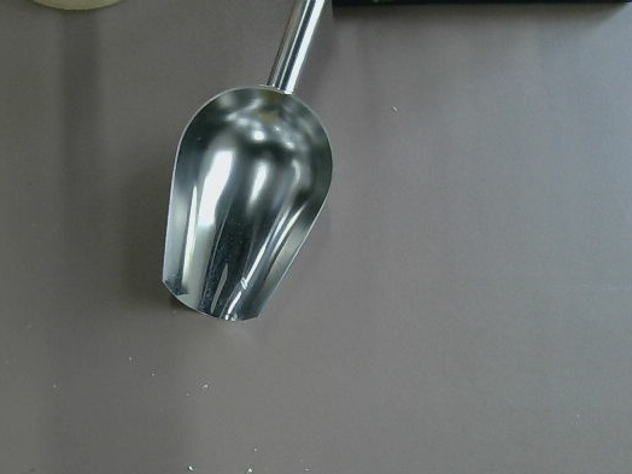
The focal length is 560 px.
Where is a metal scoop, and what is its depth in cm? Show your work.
Location: (252, 165)
Endpoints: (179, 146), (331, 167)
Apparent size = sqrt((331 - 179)^2 + (167 - 146)^2) = 153 px
Real size: about 9.2 cm
Depth = focal length * real size / apparent size = 560 * 9.2 / 153 = 33.7 cm
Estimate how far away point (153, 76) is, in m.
0.384
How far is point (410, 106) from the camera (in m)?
0.380
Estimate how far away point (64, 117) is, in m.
0.383
